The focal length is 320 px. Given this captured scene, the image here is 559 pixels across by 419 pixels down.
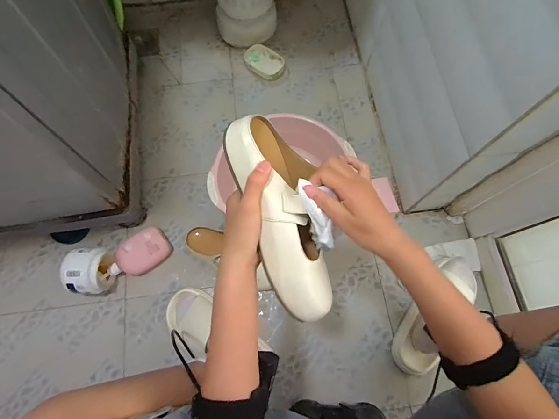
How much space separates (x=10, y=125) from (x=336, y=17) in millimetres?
1000

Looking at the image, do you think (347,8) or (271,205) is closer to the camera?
(271,205)

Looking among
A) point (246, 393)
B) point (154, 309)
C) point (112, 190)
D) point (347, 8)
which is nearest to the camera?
point (246, 393)

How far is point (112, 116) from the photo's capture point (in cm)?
70.3

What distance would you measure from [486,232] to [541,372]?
421 mm

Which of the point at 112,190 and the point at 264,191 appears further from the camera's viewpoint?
the point at 112,190

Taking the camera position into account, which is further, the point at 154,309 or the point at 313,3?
the point at 313,3

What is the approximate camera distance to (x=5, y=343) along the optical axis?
705 mm

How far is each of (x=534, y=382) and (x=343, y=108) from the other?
77.2 centimetres

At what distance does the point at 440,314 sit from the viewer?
0.336 meters

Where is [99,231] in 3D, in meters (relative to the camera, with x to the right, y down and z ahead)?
(-0.463, 0.056, 0.809)

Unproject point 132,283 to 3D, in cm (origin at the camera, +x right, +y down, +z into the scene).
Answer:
(-35.0, 17.5, 74.7)

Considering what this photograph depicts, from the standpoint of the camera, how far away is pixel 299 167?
40.6cm

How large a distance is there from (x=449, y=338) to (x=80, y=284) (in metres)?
0.682

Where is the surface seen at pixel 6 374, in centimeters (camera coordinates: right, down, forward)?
(-59.7, 36.1, 68.9)

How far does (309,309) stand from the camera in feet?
1.167

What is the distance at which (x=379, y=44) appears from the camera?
82.9cm

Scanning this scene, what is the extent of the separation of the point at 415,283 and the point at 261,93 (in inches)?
29.64

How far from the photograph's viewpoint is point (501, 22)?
427 mm

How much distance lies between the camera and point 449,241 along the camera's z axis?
798 millimetres

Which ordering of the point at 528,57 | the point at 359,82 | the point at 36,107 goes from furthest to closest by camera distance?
the point at 359,82
the point at 36,107
the point at 528,57

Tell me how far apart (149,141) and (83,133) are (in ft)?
1.044

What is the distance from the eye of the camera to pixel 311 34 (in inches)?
40.77
